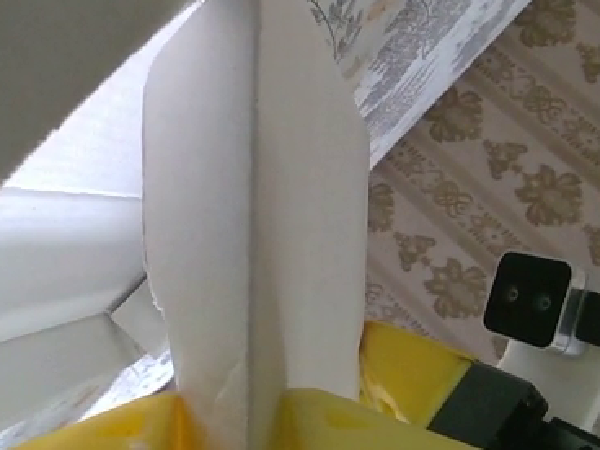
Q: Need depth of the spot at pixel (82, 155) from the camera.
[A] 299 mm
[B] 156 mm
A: B
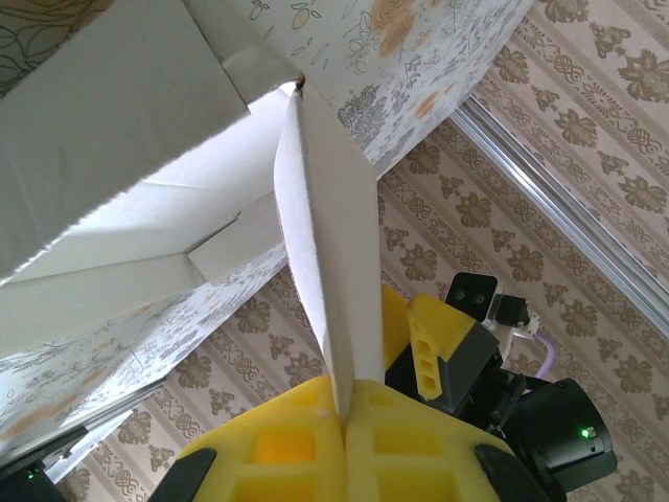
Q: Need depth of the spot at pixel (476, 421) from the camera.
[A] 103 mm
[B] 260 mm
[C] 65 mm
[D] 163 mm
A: B
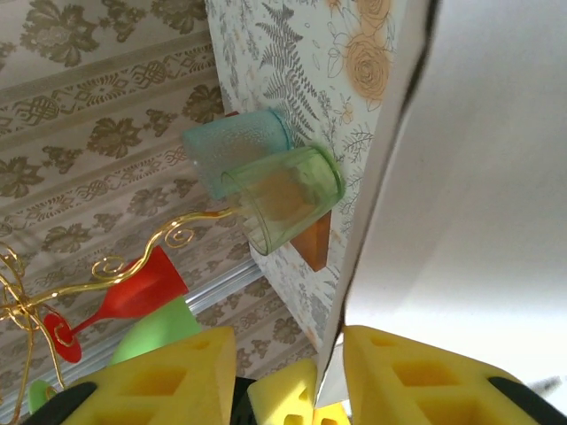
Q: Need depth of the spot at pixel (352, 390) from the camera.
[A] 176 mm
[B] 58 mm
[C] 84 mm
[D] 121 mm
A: C
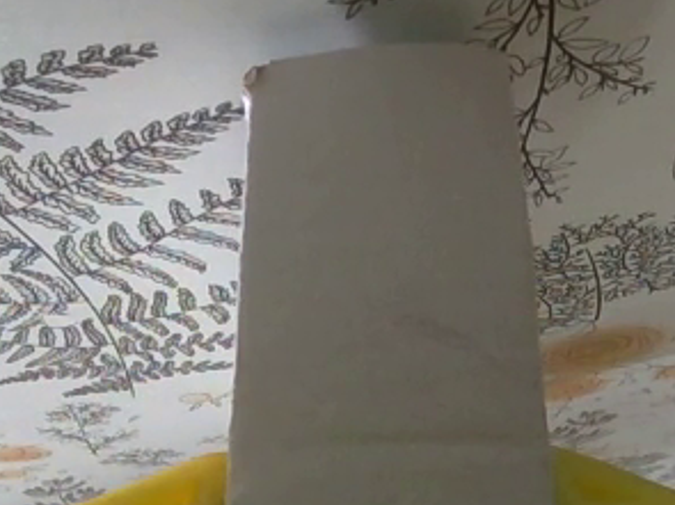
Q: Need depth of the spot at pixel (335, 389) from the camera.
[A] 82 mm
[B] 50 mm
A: A
